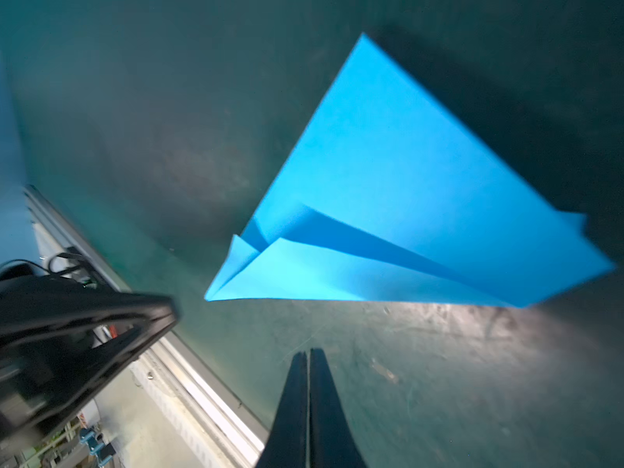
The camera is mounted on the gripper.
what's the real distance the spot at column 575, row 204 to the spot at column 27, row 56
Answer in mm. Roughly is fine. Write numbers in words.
Five hundred twenty millimetres
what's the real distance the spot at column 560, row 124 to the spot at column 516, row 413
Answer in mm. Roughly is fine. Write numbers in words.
One hundred four millimetres
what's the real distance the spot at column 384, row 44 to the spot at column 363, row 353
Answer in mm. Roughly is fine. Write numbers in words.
One hundred thirty-seven millimetres
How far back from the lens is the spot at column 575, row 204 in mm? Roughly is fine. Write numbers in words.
Eighty-five millimetres
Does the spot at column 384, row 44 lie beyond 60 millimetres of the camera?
Yes
